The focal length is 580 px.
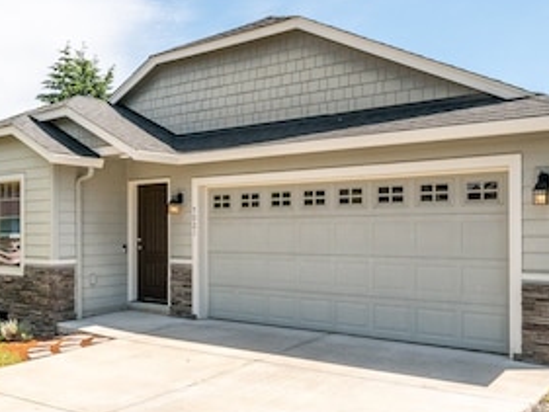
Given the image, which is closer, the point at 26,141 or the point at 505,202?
the point at 505,202

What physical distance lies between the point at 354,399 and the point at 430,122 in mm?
3885

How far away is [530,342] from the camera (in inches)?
286

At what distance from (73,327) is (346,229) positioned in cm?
467

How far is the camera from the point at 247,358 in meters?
7.25

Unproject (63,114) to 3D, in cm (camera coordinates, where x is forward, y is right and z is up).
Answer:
(1026, -388, 169)

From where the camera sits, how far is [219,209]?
9.78 meters

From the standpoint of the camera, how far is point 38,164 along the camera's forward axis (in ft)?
31.6

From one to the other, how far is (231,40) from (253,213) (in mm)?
3409

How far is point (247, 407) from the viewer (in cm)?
539

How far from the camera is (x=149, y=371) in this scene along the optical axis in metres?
6.59

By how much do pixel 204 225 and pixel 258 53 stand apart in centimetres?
332

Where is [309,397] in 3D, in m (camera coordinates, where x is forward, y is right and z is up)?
(5.73, 0.32, -1.89)

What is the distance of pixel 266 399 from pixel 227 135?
18.7 feet

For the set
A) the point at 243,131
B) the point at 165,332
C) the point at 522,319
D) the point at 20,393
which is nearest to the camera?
the point at 20,393

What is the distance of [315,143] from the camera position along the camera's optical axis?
8.21m

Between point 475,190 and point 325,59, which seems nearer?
point 475,190

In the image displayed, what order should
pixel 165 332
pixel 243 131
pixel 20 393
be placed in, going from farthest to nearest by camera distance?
pixel 243 131, pixel 165 332, pixel 20 393

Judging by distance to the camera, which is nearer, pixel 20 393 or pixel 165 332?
pixel 20 393

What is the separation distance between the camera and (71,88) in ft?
98.6

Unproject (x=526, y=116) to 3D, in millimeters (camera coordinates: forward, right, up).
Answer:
(7022, 2753, 990)

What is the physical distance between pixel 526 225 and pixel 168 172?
558 cm

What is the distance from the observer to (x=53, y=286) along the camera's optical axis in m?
9.39
